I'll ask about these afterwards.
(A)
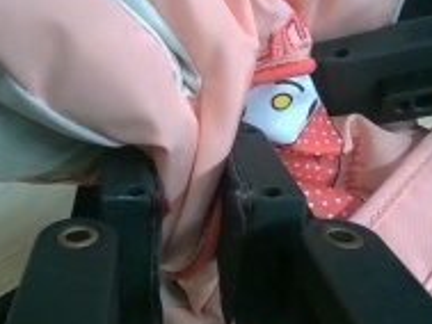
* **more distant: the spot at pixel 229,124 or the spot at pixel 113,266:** The spot at pixel 229,124
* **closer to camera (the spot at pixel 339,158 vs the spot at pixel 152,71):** The spot at pixel 152,71
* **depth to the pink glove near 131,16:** 7.6 centimetres
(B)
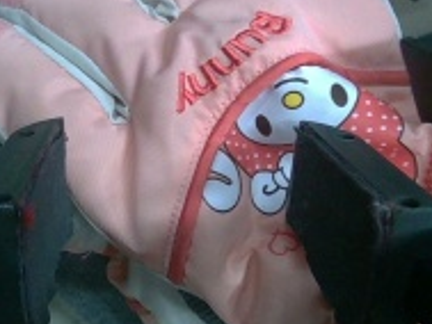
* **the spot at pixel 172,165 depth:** 9.1 centimetres
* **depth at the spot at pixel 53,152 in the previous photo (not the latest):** 8.6 centimetres
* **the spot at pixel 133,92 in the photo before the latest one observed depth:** 7.8 centimetres
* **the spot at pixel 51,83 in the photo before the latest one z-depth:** 7.3 centimetres
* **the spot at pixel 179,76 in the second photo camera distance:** 9.3 centimetres
